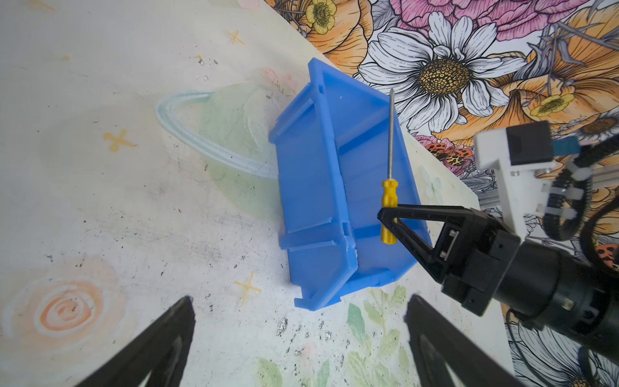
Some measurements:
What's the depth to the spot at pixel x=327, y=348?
around 272mm
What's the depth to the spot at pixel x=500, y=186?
around 181mm
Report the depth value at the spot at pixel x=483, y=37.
around 396mm
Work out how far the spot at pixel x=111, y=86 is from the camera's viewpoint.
around 214mm
